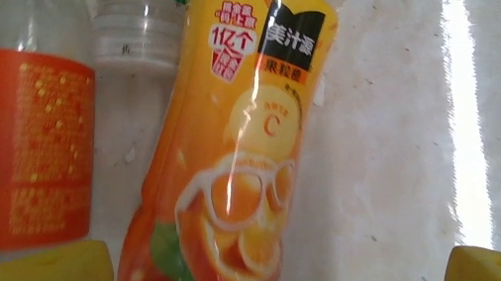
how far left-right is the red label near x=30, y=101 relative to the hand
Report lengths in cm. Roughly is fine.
left: 10 cm
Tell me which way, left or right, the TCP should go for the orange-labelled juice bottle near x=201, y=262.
left
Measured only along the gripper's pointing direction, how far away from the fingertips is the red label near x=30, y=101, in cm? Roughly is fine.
7 cm
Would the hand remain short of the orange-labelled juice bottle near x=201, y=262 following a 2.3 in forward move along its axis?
nope
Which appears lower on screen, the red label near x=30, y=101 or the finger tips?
the finger tips
